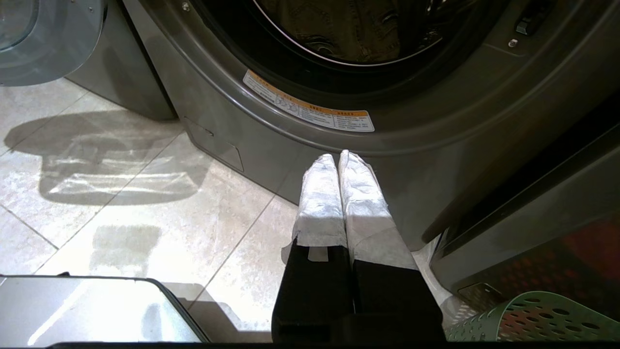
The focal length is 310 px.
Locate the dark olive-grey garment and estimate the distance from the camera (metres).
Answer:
(339, 26), 0.626 metres

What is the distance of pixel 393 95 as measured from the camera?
0.41 m

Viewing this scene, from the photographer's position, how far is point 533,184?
0.41m

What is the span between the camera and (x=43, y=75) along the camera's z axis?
52.2 cm

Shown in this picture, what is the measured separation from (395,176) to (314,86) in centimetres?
19.0

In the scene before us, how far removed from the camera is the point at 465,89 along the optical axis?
356 mm

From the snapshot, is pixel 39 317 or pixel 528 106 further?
pixel 39 317

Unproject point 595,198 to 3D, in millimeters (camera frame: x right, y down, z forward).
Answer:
(314, 24, 339)

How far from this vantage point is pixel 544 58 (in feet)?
0.93

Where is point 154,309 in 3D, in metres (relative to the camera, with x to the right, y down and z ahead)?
(-0.220, 0.186, 0.433)

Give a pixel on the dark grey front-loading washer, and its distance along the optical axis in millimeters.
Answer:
[435, 126], 407 millimeters

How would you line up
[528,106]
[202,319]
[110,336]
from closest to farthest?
[528,106] < [110,336] < [202,319]

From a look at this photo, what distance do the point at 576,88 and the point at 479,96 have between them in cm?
9.1

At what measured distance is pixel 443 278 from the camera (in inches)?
27.50

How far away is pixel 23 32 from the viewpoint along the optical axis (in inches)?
17.67

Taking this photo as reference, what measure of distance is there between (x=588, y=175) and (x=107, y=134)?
1.04 metres

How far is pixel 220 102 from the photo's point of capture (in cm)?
58.0

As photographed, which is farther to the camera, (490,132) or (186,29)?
(186,29)

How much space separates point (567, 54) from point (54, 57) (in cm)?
67.8
